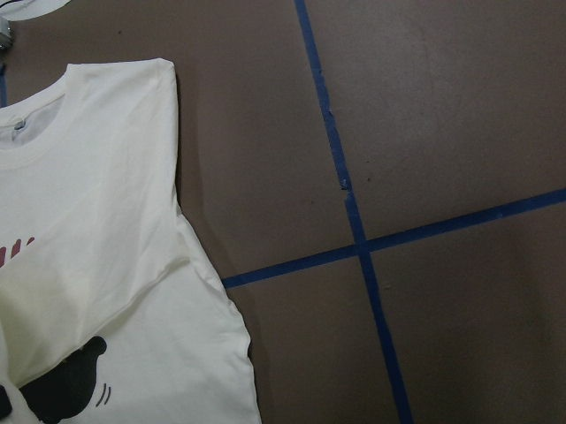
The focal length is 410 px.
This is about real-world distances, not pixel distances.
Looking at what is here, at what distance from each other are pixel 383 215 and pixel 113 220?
28.3 centimetres

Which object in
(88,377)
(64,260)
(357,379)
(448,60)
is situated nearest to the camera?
(357,379)

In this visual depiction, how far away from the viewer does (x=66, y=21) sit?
20.55 inches

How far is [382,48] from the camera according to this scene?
0.38 metres

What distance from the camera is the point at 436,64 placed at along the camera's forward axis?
0.36 m

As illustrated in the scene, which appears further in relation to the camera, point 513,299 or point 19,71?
point 19,71

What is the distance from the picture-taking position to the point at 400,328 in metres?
0.33

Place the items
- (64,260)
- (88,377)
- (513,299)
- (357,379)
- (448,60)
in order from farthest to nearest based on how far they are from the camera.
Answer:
(64,260) > (88,377) > (448,60) > (357,379) > (513,299)

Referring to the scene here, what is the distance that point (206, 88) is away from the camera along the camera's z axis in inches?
17.22

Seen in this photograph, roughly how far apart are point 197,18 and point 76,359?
390 mm

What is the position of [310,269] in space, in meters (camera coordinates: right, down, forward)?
(0.024, 0.053, 0.365)

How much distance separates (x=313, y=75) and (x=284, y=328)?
242 millimetres

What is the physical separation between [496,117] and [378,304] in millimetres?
185

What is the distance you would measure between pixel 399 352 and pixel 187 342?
193mm

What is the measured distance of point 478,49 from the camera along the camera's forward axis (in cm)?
35.7

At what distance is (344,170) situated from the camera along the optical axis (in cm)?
37.3

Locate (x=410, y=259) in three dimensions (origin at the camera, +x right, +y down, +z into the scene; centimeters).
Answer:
(10.6, 4.1, 34.1)

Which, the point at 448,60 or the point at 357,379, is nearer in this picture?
the point at 357,379

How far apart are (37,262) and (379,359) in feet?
1.26

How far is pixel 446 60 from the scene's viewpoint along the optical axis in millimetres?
363

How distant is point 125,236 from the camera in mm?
432

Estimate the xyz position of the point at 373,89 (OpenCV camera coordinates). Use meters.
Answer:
(0.083, -0.112, 0.379)
